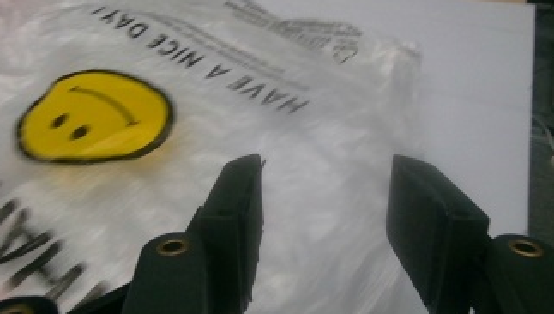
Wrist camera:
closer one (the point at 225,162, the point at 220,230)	The point at 220,230
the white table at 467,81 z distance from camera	258 mm
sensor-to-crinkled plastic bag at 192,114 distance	246 mm
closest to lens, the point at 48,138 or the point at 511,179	The point at 511,179
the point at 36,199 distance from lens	208 mm
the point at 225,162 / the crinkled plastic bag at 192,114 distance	50 mm
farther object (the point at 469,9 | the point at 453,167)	The point at 469,9
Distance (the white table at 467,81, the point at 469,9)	114 mm
